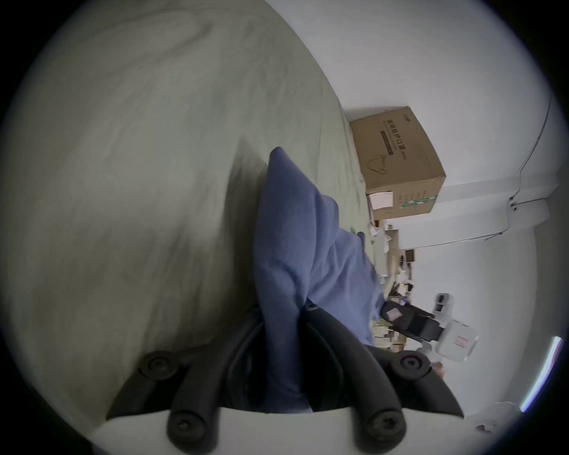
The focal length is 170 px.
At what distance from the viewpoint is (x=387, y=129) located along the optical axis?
2.748 ft

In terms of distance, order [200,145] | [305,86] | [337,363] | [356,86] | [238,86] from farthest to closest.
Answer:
1. [356,86]
2. [305,86]
3. [238,86]
4. [200,145]
5. [337,363]

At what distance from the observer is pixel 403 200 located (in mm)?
885

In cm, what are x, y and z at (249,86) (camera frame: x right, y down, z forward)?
(-3.0, -12.1, 10.8)

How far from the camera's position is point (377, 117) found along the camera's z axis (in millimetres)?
897

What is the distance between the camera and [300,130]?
0.182 metres

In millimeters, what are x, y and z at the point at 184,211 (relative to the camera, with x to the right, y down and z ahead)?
(-42, -7, 63)

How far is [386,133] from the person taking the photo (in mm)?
839

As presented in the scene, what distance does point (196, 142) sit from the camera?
68 millimetres

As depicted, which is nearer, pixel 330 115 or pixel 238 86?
pixel 238 86

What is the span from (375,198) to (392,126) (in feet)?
1.695

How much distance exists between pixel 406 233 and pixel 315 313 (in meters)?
3.200

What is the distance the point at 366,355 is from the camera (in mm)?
48

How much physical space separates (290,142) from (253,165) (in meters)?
0.070

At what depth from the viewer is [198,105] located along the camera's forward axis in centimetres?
6.8

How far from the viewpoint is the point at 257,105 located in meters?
0.114

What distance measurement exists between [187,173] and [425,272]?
11.046ft

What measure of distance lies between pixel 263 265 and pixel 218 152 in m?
0.064

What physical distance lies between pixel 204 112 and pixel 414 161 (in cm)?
103.7

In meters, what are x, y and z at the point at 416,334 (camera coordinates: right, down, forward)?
(0.203, 0.164, 0.173)

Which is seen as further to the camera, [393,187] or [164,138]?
[393,187]

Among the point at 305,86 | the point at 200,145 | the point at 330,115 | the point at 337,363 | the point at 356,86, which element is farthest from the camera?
the point at 356,86

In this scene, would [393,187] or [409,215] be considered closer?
[393,187]
